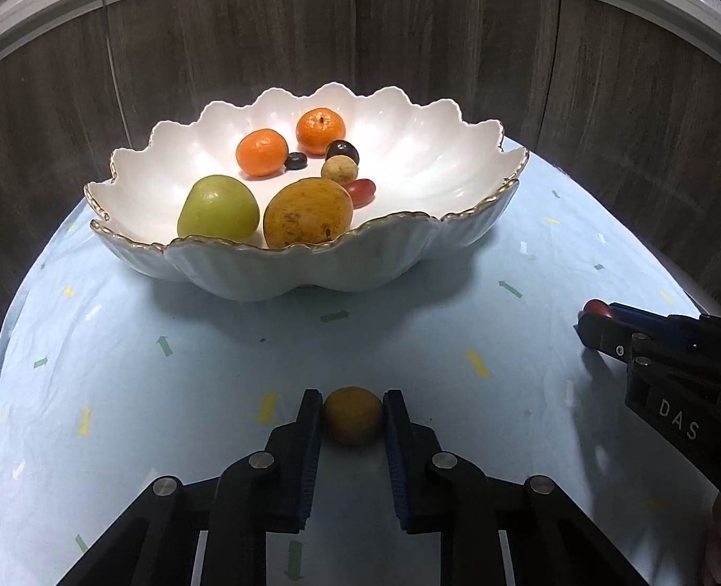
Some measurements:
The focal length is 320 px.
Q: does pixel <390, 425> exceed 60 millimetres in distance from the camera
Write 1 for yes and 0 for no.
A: 1
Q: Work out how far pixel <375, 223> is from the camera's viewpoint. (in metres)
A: About 0.095 metres.
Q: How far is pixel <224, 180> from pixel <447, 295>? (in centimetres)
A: About 13.7 centimetres.
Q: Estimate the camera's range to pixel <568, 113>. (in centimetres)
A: About 32.7 centimetres.
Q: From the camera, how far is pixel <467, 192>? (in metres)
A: About 0.200 metres.
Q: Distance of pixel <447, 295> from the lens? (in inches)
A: About 6.7 inches.
